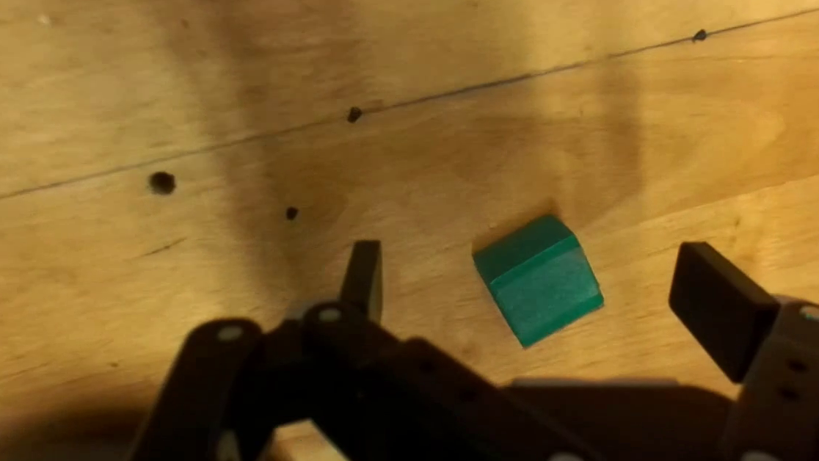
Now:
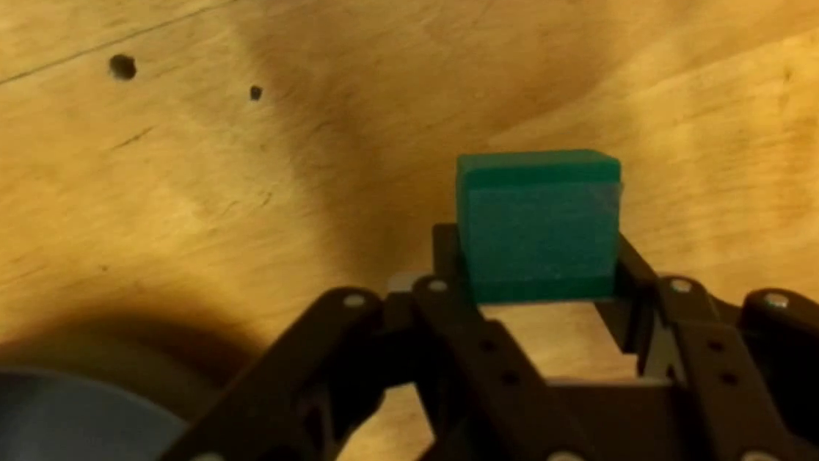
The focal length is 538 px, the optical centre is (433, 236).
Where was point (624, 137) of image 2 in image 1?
[609, 264]
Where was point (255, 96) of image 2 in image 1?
[290, 216]
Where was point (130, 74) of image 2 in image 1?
[168, 190]
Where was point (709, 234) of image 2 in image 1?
[665, 342]
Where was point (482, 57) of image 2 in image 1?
[500, 194]
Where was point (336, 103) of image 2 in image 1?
[366, 226]
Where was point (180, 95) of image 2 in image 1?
[216, 211]
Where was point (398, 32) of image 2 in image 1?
[430, 169]
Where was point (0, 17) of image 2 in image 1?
[33, 127]
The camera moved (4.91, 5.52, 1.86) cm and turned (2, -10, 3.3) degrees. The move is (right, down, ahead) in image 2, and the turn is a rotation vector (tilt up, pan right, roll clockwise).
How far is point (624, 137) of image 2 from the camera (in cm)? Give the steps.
Match in image 1: (609, 264)
Lens distortion: small
Without the rotation = (609, 264) rotated by (-2, 10, -3.3) degrees = (723, 272)
Parallax in y = 272 - 137 = 135 px
Pixels from centre = 272 - 236 = 36 px
Depth = (focal length * move down - pixels from centre * move ahead) / parallax = (538 * 5.52 - 36 * 1.86) / 135 = (2969.76 - 66.96) / 135 = 2902.8 / 135 = 21.5 cm
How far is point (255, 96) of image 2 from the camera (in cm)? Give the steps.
Match in image 1: (290, 216)
Lens distortion: small
Without the rotation = (290, 216) rotated by (-2, 10, -3.3) degrees = (387, 241)
Parallax in y = 241 - 96 = 145 px
Pixels from centre = 241 - 236 = 5 px
Depth = (focal length * move down - pixels from centre * move ahead) / parallax = (538 * 5.52 - 5 * 1.86) / 145 = (2969.76 - 9.3) / 145 = 2960.46 / 145 = 20.4 cm
